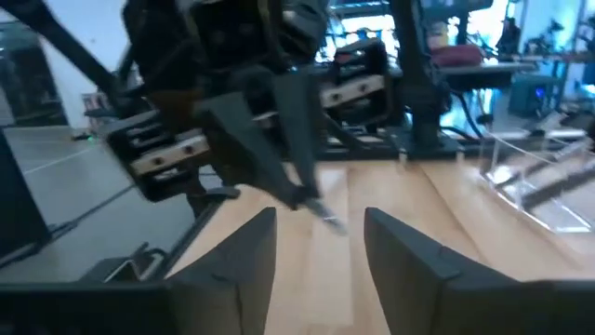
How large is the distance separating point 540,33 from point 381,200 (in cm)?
474.1

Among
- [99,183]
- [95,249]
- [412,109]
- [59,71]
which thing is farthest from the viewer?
[59,71]

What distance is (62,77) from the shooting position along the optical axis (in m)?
4.311

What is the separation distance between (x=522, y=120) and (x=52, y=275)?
4569 mm

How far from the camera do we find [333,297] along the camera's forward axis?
27.4 centimetres

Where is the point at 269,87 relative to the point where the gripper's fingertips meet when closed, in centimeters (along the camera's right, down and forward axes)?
(-2.6, -6.8, 7.1)

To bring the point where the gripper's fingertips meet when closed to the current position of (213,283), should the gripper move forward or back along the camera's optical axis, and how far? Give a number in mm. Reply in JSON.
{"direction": "back", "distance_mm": 54}

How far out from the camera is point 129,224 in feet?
6.873

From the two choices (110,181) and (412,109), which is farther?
(110,181)

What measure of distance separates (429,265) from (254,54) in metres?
0.162

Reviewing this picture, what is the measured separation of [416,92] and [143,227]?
6.614 feet

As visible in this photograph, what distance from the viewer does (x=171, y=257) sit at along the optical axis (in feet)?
1.137

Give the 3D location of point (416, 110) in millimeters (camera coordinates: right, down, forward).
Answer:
(233, -114, 577)

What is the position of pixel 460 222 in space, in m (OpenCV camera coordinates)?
(0.206, 0.066, 0.371)

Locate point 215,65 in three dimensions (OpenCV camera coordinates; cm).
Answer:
(-4.9, -6.4, 18.4)

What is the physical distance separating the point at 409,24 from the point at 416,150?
0.224 metres

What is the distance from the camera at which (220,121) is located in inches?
6.18

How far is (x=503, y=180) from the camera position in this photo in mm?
461

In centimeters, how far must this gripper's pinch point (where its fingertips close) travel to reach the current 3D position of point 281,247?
25.5

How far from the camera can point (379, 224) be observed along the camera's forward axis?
0.298ft

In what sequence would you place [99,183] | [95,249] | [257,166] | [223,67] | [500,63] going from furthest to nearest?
1. [99,183]
2. [95,249]
3. [500,63]
4. [223,67]
5. [257,166]

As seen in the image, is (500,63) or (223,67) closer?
(223,67)

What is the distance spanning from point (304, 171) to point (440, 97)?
49.9 cm

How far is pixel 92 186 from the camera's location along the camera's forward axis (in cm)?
281.9

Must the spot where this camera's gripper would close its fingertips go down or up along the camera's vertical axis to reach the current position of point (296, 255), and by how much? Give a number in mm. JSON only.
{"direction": "down", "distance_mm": 77}

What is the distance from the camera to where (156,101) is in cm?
18.0

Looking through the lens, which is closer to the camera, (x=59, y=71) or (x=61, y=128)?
(x=59, y=71)
